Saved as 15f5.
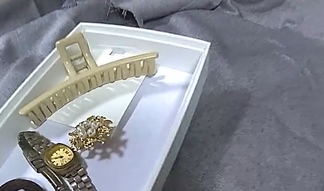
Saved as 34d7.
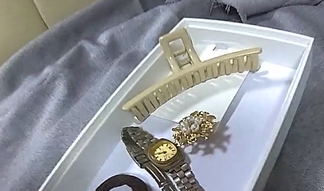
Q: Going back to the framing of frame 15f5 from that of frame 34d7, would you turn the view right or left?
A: right
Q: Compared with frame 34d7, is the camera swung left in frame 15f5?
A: no
